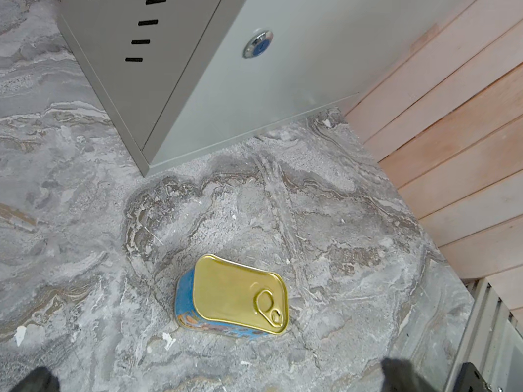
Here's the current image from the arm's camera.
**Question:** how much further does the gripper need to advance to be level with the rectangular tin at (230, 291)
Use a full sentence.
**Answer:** Along the gripper's pointing direction, the rectangular tin at (230, 291) lies ahead of the fingertips by 168mm.

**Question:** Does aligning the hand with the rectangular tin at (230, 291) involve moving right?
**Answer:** yes

